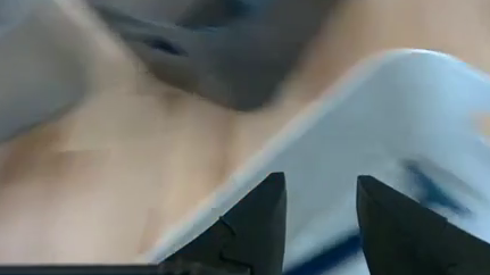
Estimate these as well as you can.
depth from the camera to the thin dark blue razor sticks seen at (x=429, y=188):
19.5 centimeters
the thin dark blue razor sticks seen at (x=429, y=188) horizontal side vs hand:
right
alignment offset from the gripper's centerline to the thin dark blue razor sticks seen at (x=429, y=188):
6.5 centimeters to the right / 4.3 centimeters down
